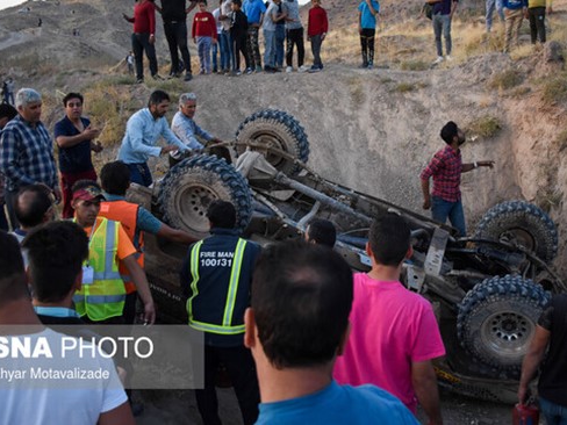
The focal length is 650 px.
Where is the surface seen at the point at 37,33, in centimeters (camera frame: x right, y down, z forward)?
(-1406, -1029, 3821)

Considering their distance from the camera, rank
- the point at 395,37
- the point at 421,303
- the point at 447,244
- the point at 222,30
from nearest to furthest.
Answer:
the point at 421,303 → the point at 447,244 → the point at 222,30 → the point at 395,37

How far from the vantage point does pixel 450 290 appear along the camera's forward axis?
21.6ft

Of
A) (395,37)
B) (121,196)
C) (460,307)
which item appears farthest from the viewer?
(395,37)

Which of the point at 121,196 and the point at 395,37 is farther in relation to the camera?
the point at 395,37

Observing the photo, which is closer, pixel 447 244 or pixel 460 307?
pixel 460 307

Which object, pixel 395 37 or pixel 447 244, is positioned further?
pixel 395 37

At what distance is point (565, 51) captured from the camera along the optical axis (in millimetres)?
12152

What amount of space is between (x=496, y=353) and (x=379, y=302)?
3.50 meters

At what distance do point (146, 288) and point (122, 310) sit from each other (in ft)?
1.31

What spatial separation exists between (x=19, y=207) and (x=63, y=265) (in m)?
1.48

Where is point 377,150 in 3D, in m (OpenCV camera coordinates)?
(1.81, -1.21, 12.58)

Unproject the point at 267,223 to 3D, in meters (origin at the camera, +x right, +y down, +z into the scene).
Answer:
(-0.16, 0.11, 6.57)

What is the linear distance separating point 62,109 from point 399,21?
2854 centimetres

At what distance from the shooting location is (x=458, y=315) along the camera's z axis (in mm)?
6381

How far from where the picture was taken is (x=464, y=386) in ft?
21.0

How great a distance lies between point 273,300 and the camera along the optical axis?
1846 millimetres

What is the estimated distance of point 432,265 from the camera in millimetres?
6603

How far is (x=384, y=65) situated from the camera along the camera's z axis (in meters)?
16.7

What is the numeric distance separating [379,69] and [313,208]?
912 cm

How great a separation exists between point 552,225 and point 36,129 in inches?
239

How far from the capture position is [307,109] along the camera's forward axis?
522 inches

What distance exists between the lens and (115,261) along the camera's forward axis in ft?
15.6
